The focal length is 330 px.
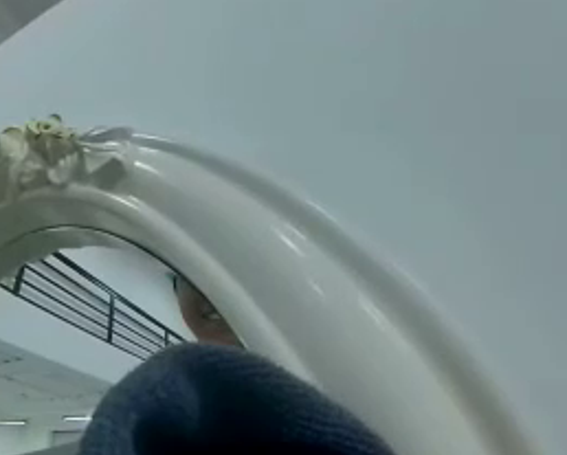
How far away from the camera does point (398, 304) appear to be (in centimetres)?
8.9

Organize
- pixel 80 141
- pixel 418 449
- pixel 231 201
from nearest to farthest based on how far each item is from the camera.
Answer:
pixel 418 449 → pixel 231 201 → pixel 80 141

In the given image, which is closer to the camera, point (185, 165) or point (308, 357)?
point (308, 357)

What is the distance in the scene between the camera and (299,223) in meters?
0.109

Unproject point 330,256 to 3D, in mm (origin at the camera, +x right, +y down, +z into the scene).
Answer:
(14, 8, 100)

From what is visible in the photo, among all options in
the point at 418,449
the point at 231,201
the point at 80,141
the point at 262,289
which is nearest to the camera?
the point at 418,449

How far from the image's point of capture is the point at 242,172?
0.425 ft

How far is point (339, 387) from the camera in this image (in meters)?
0.078

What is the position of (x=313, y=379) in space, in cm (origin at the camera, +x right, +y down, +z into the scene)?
(0.9, 3.8, 8.2)

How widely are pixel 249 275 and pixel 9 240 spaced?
210 millimetres

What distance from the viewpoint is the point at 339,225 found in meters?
0.109

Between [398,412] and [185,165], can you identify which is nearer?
[398,412]

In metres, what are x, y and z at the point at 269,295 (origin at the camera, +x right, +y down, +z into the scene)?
(-0.004, 0.019, 0.096)

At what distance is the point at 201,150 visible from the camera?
144mm

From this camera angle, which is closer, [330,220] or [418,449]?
[418,449]

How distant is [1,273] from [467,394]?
1.027 ft

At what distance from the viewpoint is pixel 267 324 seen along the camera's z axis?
0.092 metres

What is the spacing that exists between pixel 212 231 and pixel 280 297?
0.117 feet

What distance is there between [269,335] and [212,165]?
0.075m

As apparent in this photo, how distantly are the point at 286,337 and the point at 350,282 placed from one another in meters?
0.023

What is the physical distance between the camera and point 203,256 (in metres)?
0.110

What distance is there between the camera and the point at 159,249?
12.4 cm

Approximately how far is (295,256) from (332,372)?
1.39 inches
